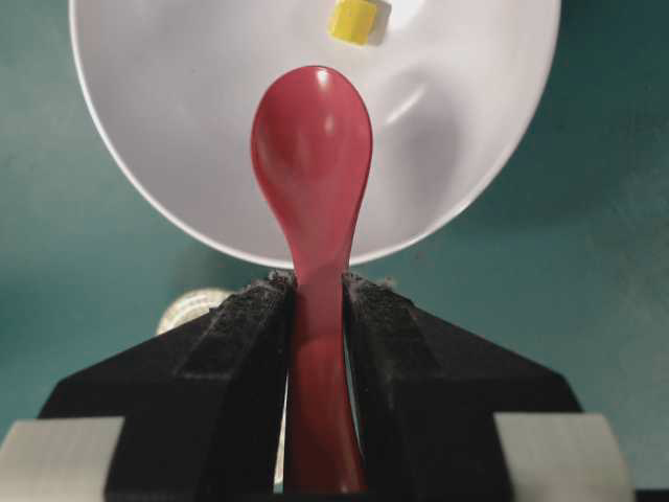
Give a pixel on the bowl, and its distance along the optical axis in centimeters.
(179, 157), 24 cm
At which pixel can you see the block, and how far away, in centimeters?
(352, 21), 24 cm
